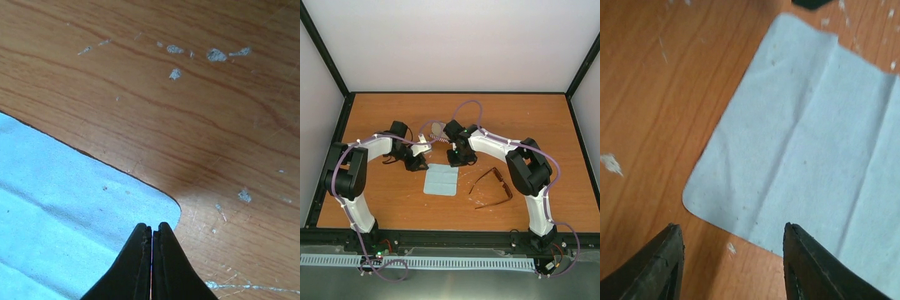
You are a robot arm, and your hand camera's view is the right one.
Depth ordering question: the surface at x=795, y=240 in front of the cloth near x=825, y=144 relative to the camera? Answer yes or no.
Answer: Yes
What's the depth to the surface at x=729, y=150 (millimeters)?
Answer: 129 millimeters
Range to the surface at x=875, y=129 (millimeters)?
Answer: 159 millimeters
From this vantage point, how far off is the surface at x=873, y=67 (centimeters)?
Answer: 16.8 centimeters
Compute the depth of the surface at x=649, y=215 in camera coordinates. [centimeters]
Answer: 11.1 centimeters
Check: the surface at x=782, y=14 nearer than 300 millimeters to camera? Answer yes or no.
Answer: Yes
